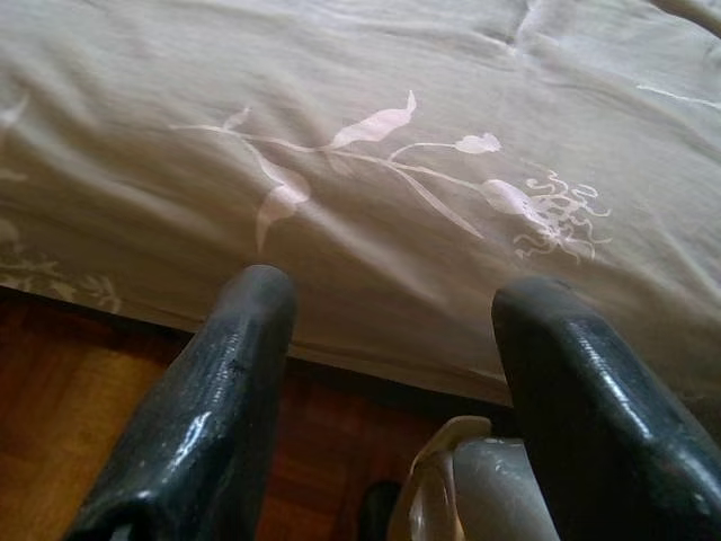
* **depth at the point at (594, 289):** 256mm
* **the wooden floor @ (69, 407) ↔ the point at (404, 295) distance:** 577mm
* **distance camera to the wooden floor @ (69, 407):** 623mm
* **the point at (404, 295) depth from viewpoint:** 275mm
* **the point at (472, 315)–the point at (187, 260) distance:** 189mm
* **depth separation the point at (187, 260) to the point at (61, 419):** 310mm
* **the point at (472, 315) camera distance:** 274mm
